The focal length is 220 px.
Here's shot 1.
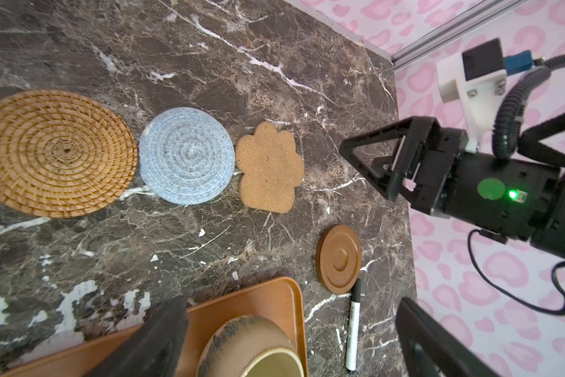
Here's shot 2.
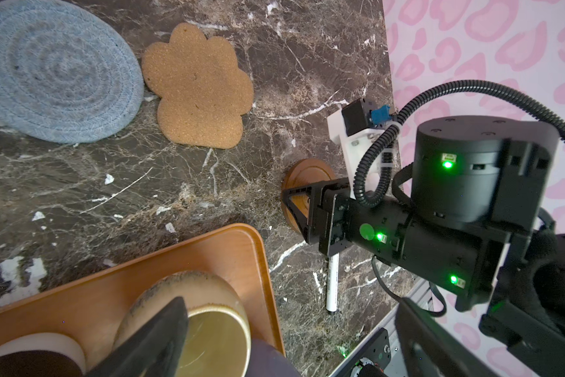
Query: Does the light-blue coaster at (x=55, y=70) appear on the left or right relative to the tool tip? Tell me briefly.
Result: Left, that's it.
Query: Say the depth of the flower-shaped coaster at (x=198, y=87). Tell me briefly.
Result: Close to 0.241 m.
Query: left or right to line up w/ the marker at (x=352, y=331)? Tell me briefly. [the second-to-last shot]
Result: Pretty sure it's right.
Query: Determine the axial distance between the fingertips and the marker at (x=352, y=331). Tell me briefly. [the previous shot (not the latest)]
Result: Estimated 0.175 m.
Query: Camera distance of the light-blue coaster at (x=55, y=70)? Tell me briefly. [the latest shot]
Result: It's about 0.178 m away.
